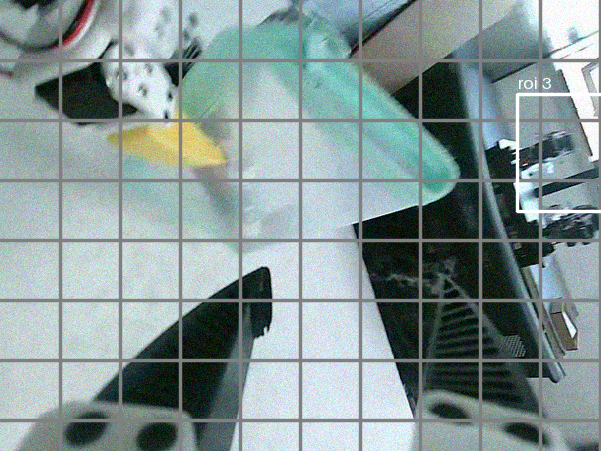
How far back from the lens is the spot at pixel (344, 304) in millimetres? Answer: About 514 millimetres.
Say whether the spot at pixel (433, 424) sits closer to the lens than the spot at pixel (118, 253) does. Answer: Yes.
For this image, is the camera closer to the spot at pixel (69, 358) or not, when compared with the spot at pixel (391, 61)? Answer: Yes.
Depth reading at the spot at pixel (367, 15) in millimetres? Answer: About 1123 millimetres.
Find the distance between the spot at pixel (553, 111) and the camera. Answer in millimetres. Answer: About 1767 millimetres.
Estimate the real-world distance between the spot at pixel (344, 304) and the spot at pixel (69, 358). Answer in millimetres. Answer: About 306 millimetres.
